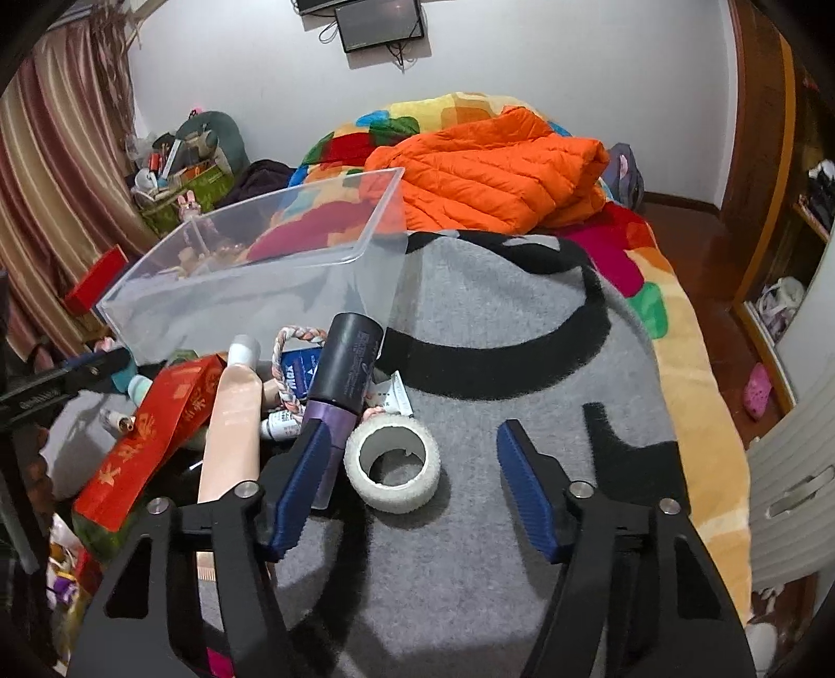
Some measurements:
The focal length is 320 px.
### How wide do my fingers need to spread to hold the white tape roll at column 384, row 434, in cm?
Around 3.7 cm, I'd say.

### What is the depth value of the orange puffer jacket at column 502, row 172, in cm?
The camera is 43.1 cm from the orange puffer jacket at column 502, row 172.

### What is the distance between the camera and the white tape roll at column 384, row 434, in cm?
It's about 13.0 cm away.

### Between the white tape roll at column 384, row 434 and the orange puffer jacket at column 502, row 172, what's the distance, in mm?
It's about 454 mm.

